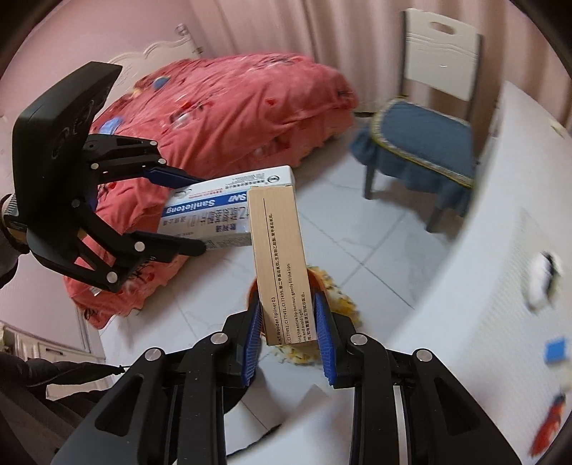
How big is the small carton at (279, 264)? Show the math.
Physical size ≈ 8.3 cm
Opposite edges: (267, 187), (293, 344)
Size in pixels = √((293 - 267)² + (344 - 187)²) = 159 px
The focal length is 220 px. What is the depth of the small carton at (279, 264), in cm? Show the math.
Depth = focal length · physical size / size in pixels = 220 · 8.3 / 159 = 11.5 cm
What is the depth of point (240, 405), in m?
0.691
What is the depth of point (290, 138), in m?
0.885
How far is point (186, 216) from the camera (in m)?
0.152
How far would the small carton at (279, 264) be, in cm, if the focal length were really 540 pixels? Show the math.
Depth = focal length · physical size / size in pixels = 540 · 8.3 / 159 = 28.2 cm
